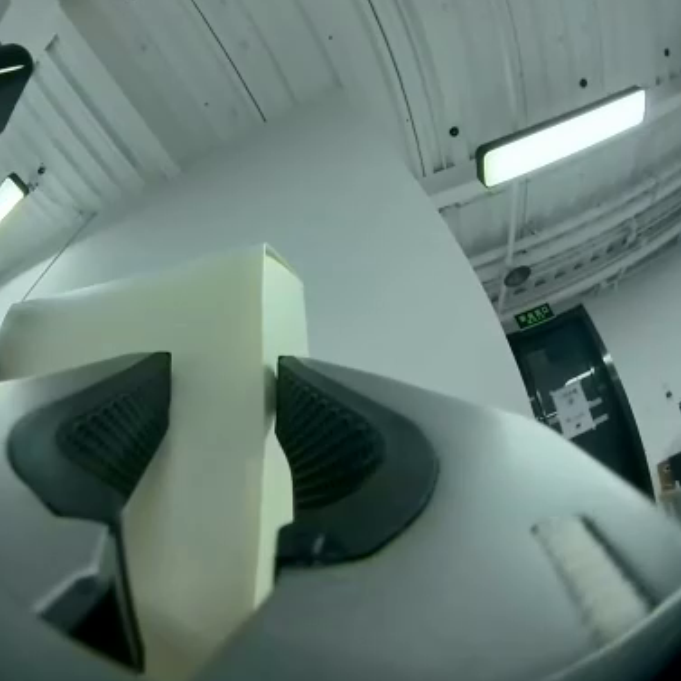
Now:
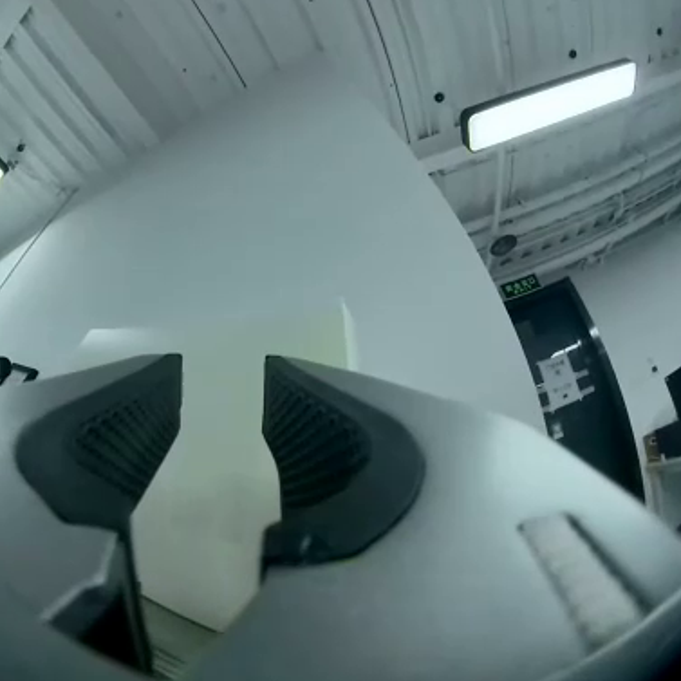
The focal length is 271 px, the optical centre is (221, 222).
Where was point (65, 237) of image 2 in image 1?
[83, 259]
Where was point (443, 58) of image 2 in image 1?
[458, 93]
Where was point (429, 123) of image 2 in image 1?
[444, 157]
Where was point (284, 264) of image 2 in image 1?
[316, 316]
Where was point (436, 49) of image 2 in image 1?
[451, 84]
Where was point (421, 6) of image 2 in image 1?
[437, 42]
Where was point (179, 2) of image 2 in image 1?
[203, 38]
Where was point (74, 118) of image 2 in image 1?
[96, 145]
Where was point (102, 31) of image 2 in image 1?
[126, 63]
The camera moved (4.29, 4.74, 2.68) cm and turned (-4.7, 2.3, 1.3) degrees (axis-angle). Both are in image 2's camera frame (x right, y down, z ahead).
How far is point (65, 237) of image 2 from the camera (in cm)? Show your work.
Same point in image 1: (83, 259)
Lens distortion: too large to triangulate
Depth by eye ≈ 123.1 cm
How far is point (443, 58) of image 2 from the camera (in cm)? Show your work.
Same point in image 1: (458, 93)
Lens distortion: too large to triangulate
Depth by eye ≈ 105.1 cm
